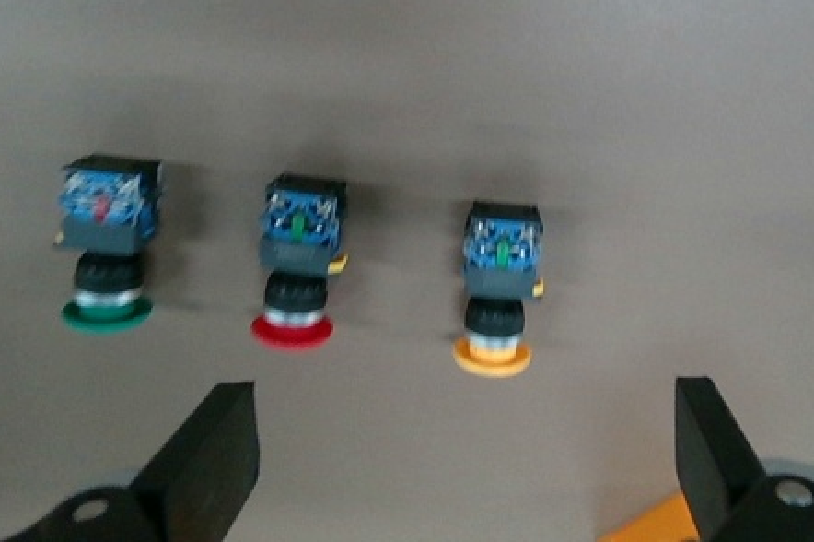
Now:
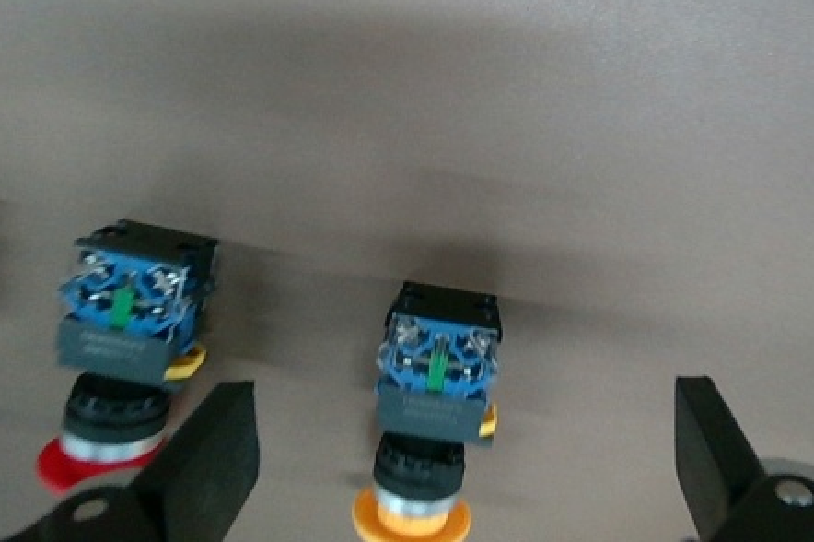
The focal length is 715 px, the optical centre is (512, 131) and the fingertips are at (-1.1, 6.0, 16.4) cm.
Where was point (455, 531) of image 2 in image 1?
[522, 358]
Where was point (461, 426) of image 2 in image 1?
[520, 290]
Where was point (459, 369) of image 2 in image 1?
[516, 253]
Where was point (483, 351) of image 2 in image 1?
[531, 239]
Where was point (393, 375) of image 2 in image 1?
[474, 259]
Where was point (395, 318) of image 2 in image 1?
[472, 220]
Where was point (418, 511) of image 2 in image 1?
[497, 345]
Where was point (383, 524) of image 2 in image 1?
[474, 354]
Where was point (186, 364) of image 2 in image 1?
[338, 263]
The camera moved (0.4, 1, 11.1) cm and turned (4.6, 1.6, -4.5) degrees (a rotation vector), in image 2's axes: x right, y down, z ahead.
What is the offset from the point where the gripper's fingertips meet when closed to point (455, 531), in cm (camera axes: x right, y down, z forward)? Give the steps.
Same point in image 1: (522, 358)
Lens distortion: small
With the camera's turn undone = (522, 358) rotated by (-4.6, -1.6, 4.5) degrees = (481, 422)
Shift in y = 422 - 531 = -109 px
Pixels from centre = 422 - 131 = 291 px
Depth = (focal length × move down - pixels from centre × move ahead) / shift = (715 × 1 - 291 × 11.1) / (-109) = (715 - 3230.1) / (-109) = -2515.1 / (-109) = 23.1 cm
Right of the camera = (x - centre x) × depth / focal length = (455 - 512) × 23.1 / 715 = -1.8 cm
Down from the camera = (y - centre y) × depth / focal length = (531 - 131) × 23.1 / 715 = 12.9 cm
Offset = (right, down, depth) - fingertips = (-1.8, 12.9, 23.1) - (-1.1, 6.0, 16.4) = (-0.7, 6.9, 6.7) cm
Would closing now pinch that exact spot? no
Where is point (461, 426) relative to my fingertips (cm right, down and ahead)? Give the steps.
Same point in image 1: (520, 290)
Lens distortion: small
With the camera's turn undone = (520, 290) rotated by (-4.6, -1.6, 4.5) degrees = (485, 351)
Shift in y = 351 - 426 = -75 px
Pixels from centre = 351 - 131 = 220 px
Depth = (focal length × move down - pixels from centre × move ahead) / shift = (715 × 1 - 220 × 11.1) / (-75) = (715 - 2442) / (-75) = -1727 / (-75) = 23.0 cm
Right of the camera = (x - centre x) × depth / focal length = (461 - 512) × 23.0 / 715 = -1.6 cm
Down from the camera = (y - centre y) × depth / focal length = (426 - 131) × 23.0 / 715 = 9.5 cm
Offset = (right, down, depth) - fingertips = (-1.6, 9.5, 23.0) - (-1.1, 6.0, 16.4) = (-0.5, 3.5, 6.6) cm
Would closing now pinch that exact spot? no
